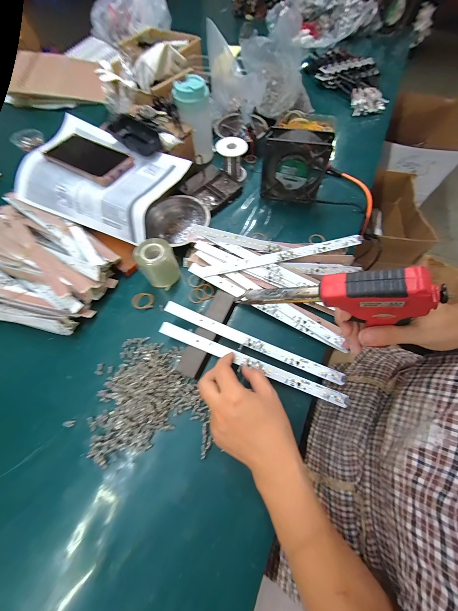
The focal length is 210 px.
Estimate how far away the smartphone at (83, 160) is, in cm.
39.0
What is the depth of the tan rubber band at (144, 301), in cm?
37.5
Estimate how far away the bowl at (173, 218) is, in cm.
42.8
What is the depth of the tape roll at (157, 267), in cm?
36.7
